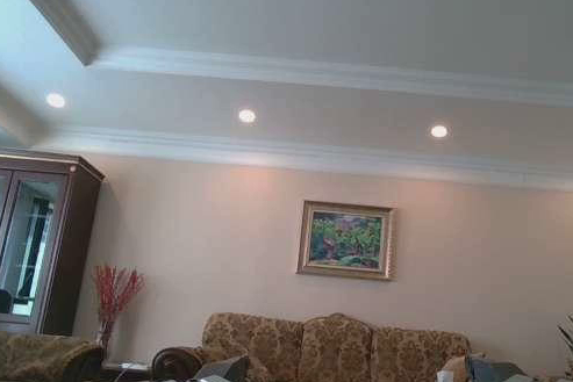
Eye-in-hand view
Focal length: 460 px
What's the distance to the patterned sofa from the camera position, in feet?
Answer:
11.1 feet.
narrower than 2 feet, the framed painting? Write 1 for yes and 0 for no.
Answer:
0
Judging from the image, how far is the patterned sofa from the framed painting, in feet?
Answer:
3.3 feet.
